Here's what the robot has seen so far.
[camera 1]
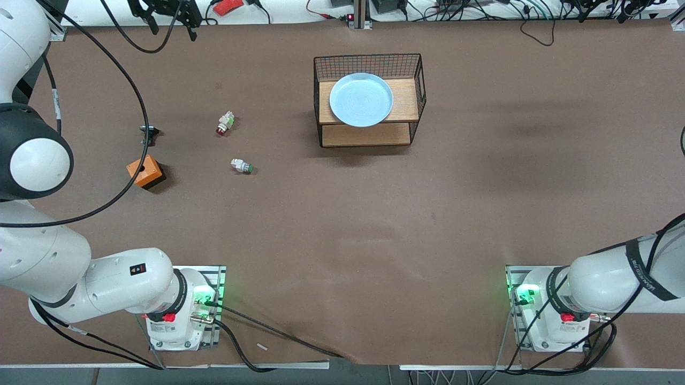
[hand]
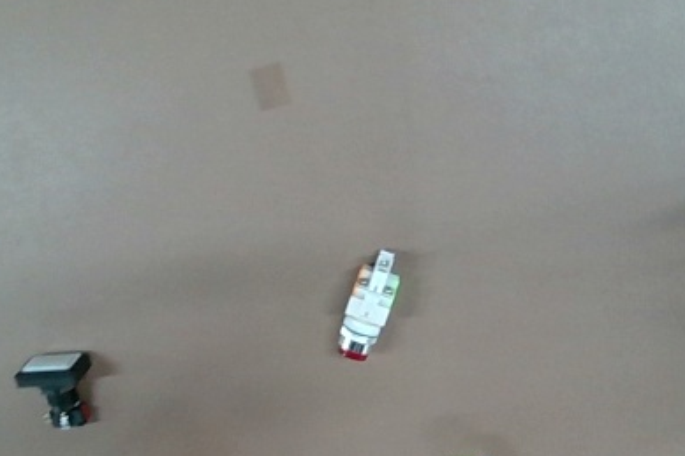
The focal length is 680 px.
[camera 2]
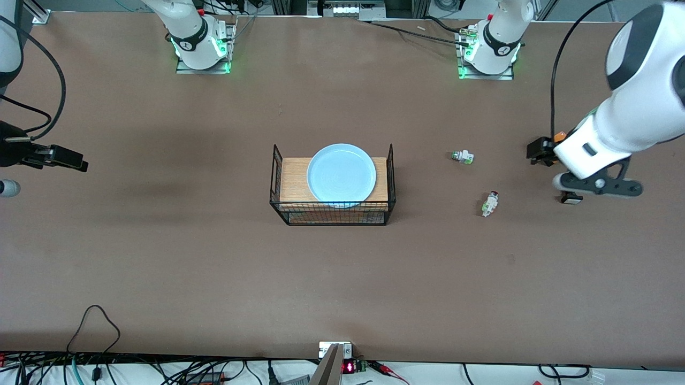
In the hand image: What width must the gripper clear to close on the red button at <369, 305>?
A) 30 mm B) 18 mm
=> A)
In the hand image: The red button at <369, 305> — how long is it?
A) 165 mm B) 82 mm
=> B)
